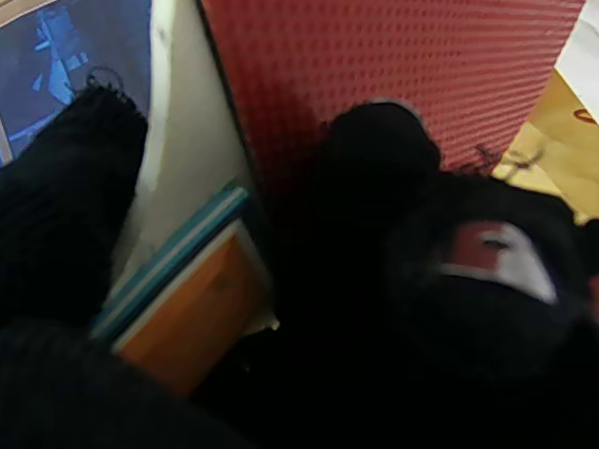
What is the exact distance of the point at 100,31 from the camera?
1.968 feet

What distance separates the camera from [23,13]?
623mm

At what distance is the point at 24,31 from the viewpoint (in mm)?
614

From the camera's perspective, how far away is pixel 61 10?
0.617 meters

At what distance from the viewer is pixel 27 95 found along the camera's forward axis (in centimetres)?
58.5

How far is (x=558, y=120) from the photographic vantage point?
0.518 metres
